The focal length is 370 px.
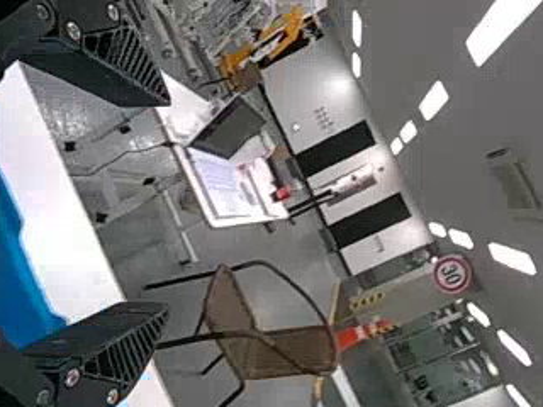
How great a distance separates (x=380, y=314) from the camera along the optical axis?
7.515m

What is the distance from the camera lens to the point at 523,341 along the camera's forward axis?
5858 millimetres

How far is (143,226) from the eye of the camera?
2074 millimetres

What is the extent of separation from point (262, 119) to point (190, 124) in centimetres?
26.7

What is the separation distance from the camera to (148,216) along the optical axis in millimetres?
2160

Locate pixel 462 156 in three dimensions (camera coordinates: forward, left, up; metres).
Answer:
(4.821, -2.610, 0.639)

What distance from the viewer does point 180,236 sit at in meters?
2.295

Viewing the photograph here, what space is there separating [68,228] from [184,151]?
2.184ft

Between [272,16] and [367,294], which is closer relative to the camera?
[272,16]

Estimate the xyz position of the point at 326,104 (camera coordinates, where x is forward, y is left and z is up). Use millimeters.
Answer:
(8970, -1367, 2442)

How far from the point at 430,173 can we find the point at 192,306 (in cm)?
593.8

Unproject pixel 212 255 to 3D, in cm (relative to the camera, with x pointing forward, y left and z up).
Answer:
(278.8, 42.8, -38.5)

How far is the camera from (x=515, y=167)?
3444 millimetres

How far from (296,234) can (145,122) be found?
3.952 m

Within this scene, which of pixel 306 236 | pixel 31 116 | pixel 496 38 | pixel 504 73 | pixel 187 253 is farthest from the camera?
pixel 306 236

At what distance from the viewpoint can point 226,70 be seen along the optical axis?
6324 millimetres

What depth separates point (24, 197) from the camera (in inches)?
17.70

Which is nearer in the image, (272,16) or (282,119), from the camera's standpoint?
(272,16)

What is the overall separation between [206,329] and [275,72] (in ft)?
26.138

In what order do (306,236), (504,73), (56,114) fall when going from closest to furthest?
(56,114)
(504,73)
(306,236)

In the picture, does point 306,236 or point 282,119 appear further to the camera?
point 282,119

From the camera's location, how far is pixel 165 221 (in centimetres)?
232.0

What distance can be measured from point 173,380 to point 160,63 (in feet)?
9.260
